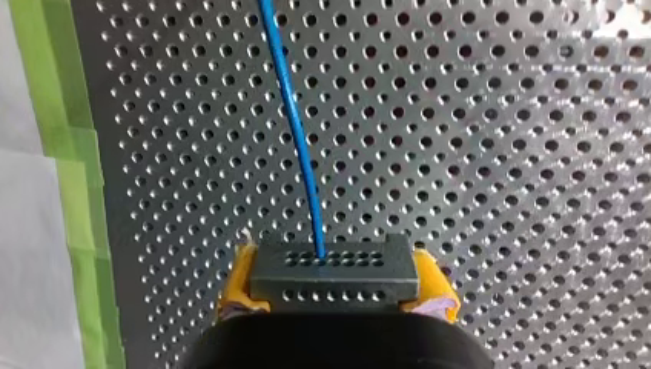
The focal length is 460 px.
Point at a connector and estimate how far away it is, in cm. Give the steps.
Position in the image: (333, 269)
Endpoints: (252, 272), (416, 272)
Apparent size = 416 − 252 = 164 px
Physical size ≈ 3.9 cm
Depth = focal length × physical size ÷ apparent size = 460 × 3.9 ÷ 164 = 10.9 cm
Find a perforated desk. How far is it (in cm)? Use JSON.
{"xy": [492, 154], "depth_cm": 31.5}
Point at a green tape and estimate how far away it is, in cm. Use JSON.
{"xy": [65, 177], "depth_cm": 38.1}
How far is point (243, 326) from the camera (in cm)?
8.3
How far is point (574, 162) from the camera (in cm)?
30.7
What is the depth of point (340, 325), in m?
0.083
